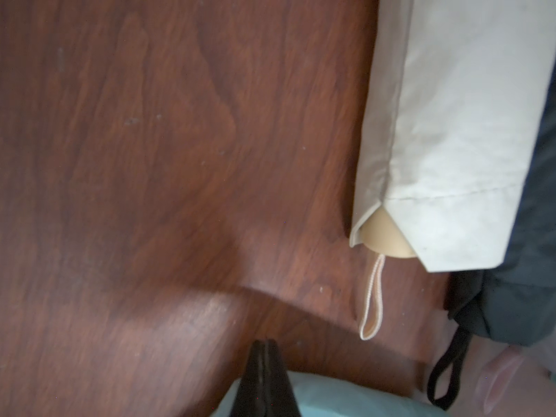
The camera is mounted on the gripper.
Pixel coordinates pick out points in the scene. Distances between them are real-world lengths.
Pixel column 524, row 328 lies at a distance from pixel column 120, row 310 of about 8.7 in.
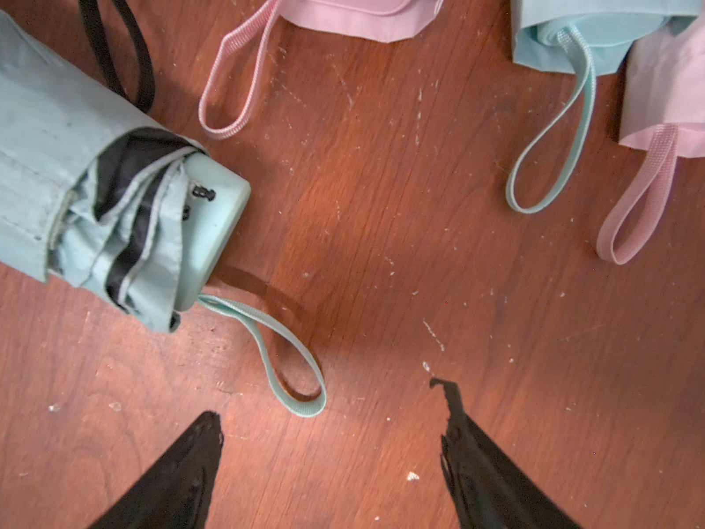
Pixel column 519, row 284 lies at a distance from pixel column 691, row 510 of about 7.0 in.
